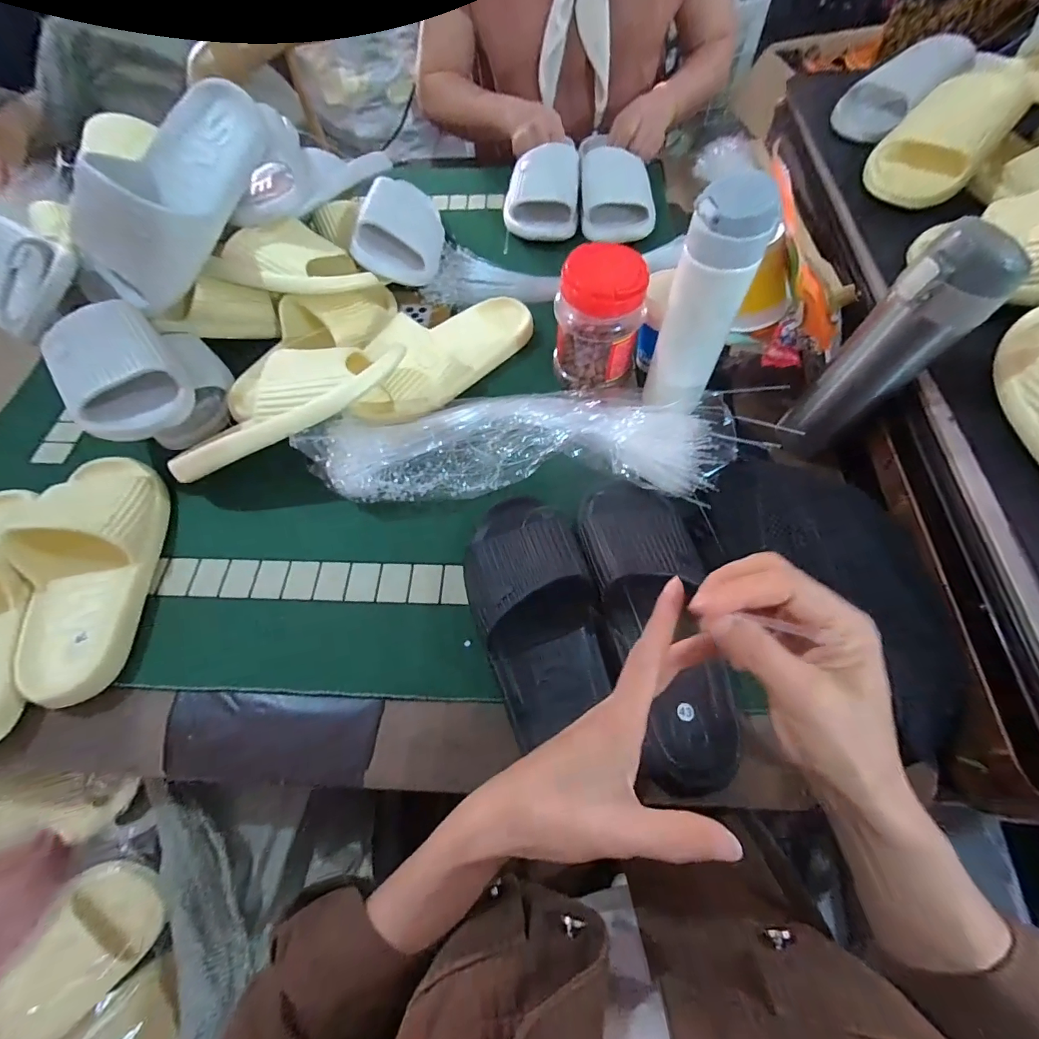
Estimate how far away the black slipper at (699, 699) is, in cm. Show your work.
Edge pixels: (624, 482), (705, 797)
Actual span across the view ≈ 27.9 cm
Span in pixels = sqrt((705 - 624)^2 + (797 - 482)^2) = 325 px
Focal length ≈ 450 px
Distance = focal length * actual span / span in pixels = 450 * 27.9 / 325 = 38.6 cm
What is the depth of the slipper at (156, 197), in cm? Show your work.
Edge pixels: (230, 82), (113, 292)
Actual span across the view ≈ 25.1 cm
Span in pixels = sqrt((230 - 113)^2 + (292 - 82)^2) = 240 px
Distance = focal length * actual span / span in pixels = 450 * 25.1 / 240 = 47.1 cm
